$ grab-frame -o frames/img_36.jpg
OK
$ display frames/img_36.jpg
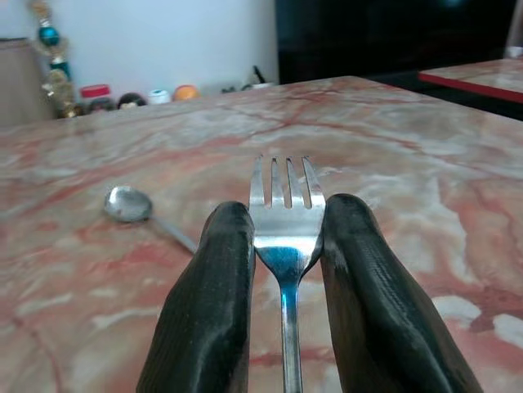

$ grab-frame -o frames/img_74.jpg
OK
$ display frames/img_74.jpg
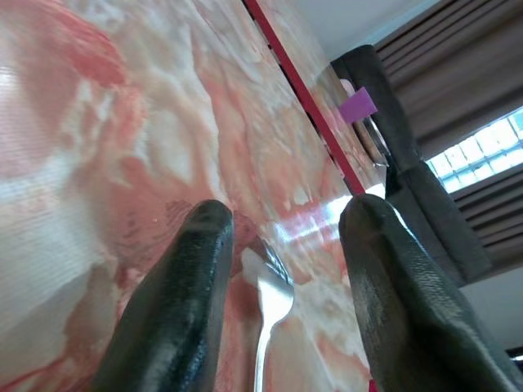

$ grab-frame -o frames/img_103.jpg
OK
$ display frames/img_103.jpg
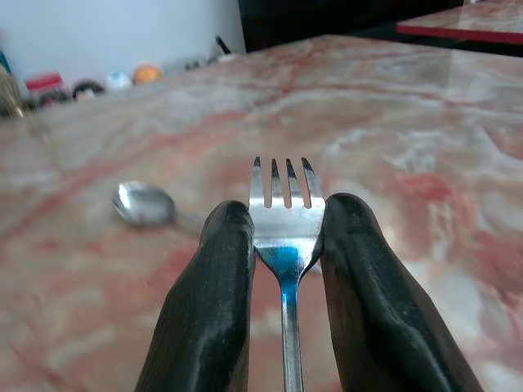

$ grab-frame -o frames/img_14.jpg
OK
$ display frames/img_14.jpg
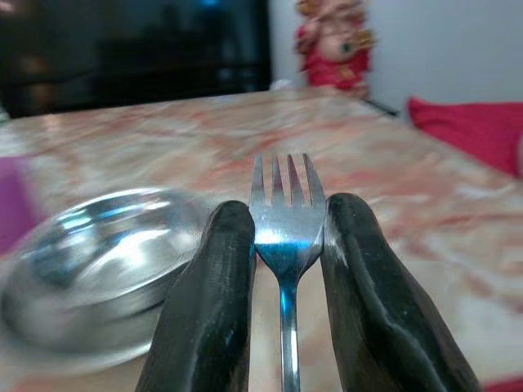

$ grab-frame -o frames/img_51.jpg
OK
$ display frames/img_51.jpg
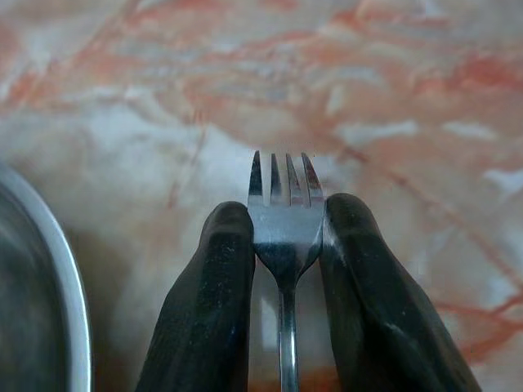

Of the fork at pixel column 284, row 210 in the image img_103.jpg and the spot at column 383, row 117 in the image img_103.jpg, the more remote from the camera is the spot at column 383, row 117 in the image img_103.jpg.
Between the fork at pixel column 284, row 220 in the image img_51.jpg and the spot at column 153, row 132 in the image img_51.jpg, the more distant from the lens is the spot at column 153, row 132 in the image img_51.jpg.
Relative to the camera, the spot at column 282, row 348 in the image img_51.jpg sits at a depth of 3 in.
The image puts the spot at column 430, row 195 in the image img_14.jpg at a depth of 15 in.
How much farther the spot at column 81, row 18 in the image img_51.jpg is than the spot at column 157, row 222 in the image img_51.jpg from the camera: 3 in.
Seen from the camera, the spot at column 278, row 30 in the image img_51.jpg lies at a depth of 8 in.
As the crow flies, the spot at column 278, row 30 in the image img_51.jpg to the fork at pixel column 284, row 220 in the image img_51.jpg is 6 in.
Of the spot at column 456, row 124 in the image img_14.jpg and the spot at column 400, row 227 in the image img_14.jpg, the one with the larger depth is the spot at column 456, row 124 in the image img_14.jpg.
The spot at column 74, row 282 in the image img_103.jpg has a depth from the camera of 9 in.
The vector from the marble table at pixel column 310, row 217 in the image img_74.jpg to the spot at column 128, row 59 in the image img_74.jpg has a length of 7 in.
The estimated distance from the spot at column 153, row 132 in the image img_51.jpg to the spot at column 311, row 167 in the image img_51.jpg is 3 in.
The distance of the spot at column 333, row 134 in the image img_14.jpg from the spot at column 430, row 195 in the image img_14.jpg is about 10 in.
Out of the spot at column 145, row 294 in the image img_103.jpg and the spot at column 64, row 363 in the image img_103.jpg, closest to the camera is the spot at column 64, row 363 in the image img_103.jpg.
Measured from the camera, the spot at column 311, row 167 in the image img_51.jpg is 5 in away.
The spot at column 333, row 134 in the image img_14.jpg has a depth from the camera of 23 in.
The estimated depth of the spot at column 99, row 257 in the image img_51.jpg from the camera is 5 in.
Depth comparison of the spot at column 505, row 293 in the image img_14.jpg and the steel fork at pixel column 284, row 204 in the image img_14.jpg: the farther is the spot at column 505, row 293 in the image img_14.jpg.
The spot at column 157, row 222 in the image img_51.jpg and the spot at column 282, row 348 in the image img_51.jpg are 3 in apart.
